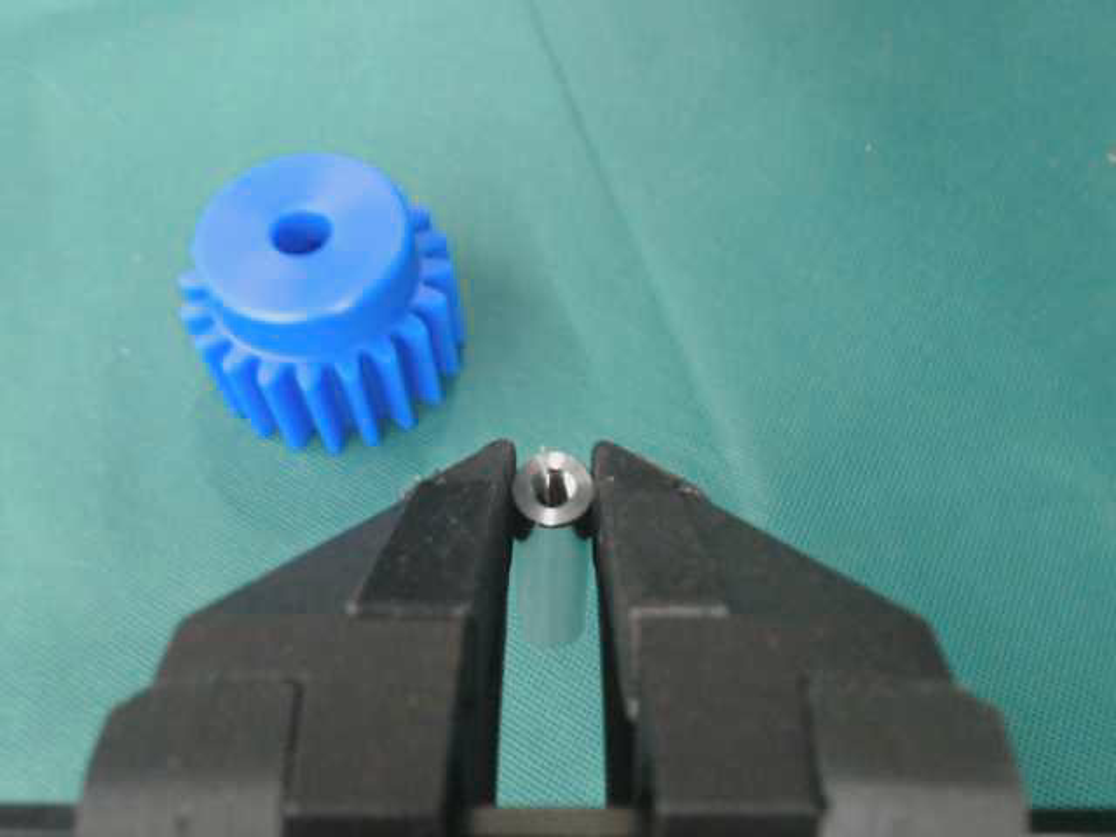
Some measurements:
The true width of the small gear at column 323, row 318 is 6.3 cm.
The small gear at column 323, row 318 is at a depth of 24.5 cm.
